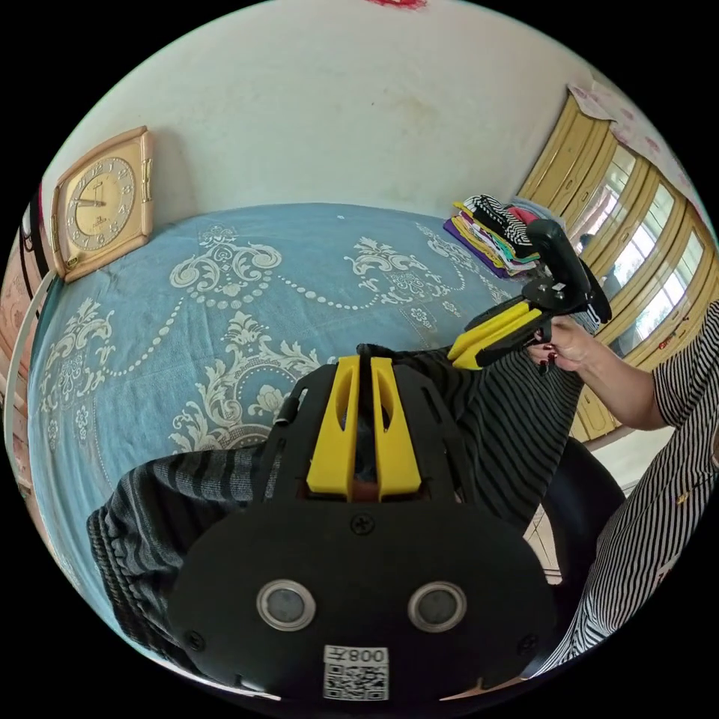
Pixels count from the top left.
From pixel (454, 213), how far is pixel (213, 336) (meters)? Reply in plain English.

I'd say 1.535 m.

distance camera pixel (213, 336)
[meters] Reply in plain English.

Approximately 0.320 m.

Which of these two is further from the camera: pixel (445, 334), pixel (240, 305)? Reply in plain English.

That would be pixel (445, 334).

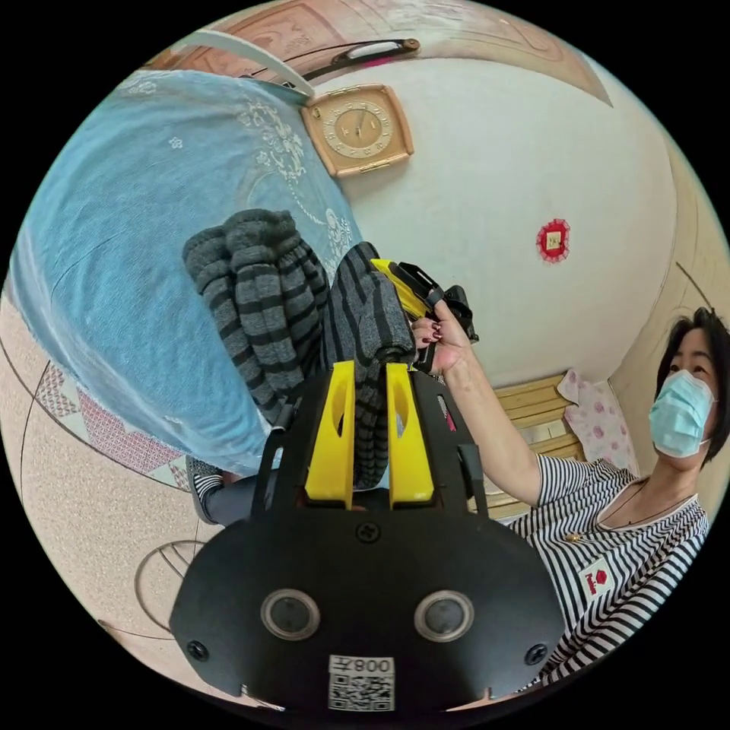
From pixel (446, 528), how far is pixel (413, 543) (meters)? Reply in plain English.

I'd say 0.010 m.

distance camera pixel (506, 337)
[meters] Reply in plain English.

Approximately 1.665 m.

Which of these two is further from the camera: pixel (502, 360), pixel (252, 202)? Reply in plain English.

That would be pixel (502, 360).

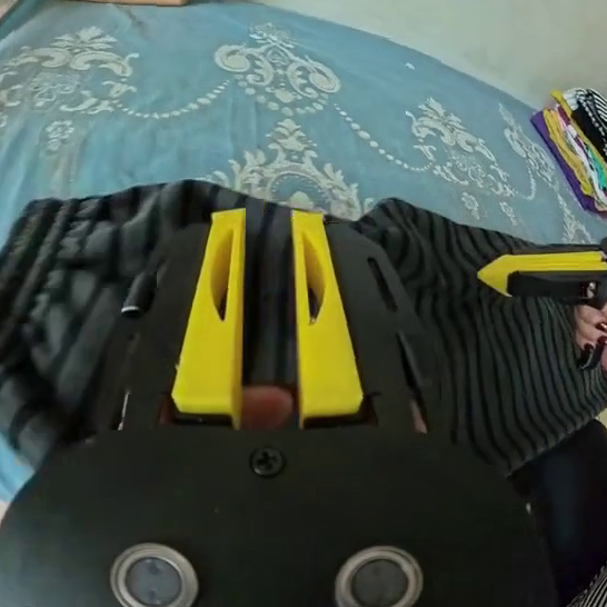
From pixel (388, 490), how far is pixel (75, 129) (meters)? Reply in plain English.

I'd say 0.547 m.

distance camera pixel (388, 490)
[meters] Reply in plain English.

Approximately 0.054 m.

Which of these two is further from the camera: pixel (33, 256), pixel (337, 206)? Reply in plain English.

That would be pixel (337, 206).

